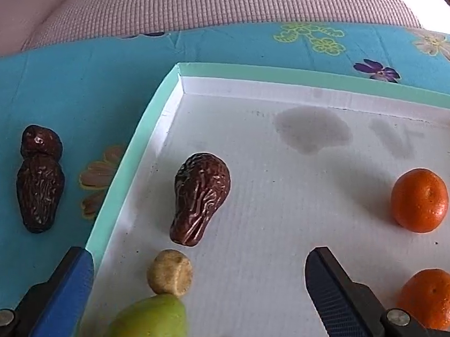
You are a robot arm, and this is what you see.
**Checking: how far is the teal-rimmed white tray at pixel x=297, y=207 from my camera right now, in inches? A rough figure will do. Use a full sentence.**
The depth of the teal-rimmed white tray at pixel x=297, y=207 is 8 inches.

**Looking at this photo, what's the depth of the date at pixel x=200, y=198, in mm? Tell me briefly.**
The depth of the date at pixel x=200, y=198 is 179 millimeters.

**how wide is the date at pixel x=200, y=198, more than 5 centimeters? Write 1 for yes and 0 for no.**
0

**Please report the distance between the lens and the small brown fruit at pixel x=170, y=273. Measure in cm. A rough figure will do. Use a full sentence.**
From where the picture was taken, the small brown fruit at pixel x=170, y=273 is about 16 centimeters away.

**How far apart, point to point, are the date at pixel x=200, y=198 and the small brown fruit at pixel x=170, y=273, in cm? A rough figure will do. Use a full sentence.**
A string stretched from the date at pixel x=200, y=198 to the small brown fruit at pixel x=170, y=273 would measure 4 centimeters.

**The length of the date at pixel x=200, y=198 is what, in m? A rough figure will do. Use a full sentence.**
A ruler laid along the date at pixel x=200, y=198 would read about 0.05 meters.

